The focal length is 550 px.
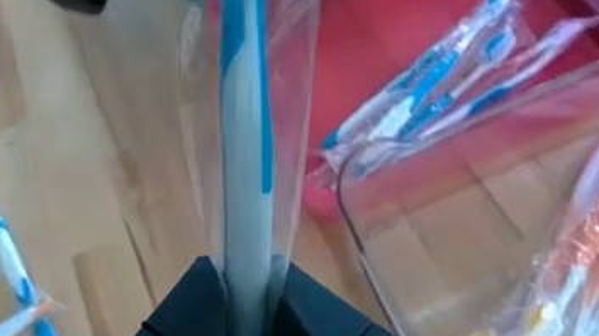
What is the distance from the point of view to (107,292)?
352 mm

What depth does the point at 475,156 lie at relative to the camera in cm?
37.9

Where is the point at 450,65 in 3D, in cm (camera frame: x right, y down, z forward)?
(10.0, -6.9, 40.2)

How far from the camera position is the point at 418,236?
369 mm

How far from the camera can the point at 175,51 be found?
1.449 ft

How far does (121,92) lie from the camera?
425mm

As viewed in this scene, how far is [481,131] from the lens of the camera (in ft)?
1.134

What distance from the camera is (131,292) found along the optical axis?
0.352m

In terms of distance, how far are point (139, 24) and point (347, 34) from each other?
170mm

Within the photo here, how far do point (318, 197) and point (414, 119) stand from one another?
3.26 inches

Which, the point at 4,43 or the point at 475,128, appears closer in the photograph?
the point at 475,128

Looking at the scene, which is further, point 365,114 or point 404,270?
point 365,114

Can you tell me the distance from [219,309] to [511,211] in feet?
1.080

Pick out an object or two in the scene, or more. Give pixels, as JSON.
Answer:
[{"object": "blue-and-white toothbrush", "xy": [238, 94]}]

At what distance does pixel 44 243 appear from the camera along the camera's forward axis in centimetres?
36.8

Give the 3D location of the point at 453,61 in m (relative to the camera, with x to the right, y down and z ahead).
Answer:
(0.102, -0.072, 0.403)

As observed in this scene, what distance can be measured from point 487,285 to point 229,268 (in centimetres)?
29.6

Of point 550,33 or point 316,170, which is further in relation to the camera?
point 550,33
